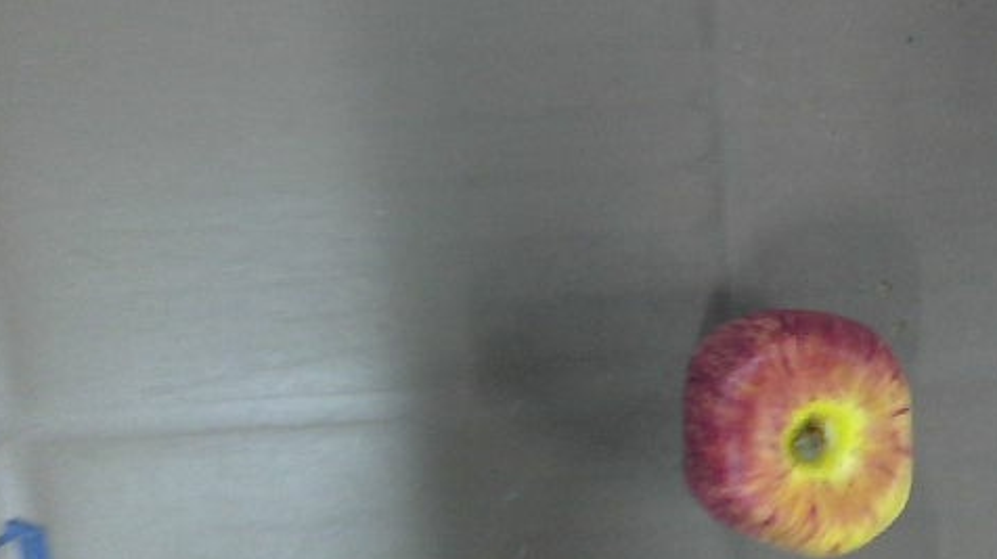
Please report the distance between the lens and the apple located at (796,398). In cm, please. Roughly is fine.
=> Depth: 24 centimetres.
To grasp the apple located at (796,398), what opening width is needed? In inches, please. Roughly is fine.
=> About 2 inches.
